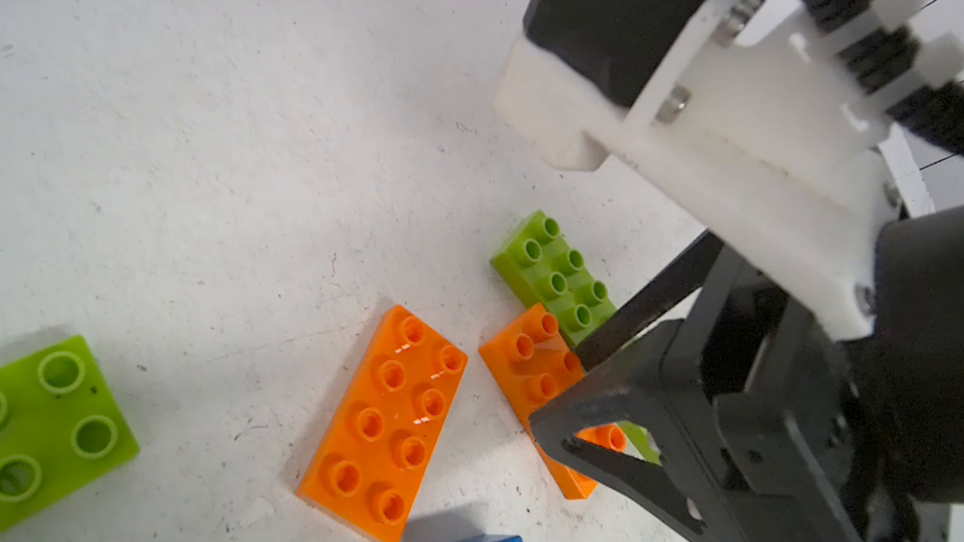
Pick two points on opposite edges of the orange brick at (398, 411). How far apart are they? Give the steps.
Physical size ≈ 6.2 cm
Endpoints: (345, 521), (437, 334)
Size in pixels = √((437 - 345)² + (521 - 334)²) = 208 px
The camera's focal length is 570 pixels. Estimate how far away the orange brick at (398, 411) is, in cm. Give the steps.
Depth = focal length × physical size / size in pixels = 570 × 6.2 / 208 = 17.0 cm
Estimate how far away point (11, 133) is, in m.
0.150
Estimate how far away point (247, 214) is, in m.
0.178
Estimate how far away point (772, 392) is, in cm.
10.0
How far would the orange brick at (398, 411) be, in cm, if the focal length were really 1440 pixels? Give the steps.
Depth = focal length × physical size / size in pixels = 1440 × 6.2 / 208 = 42.9 cm
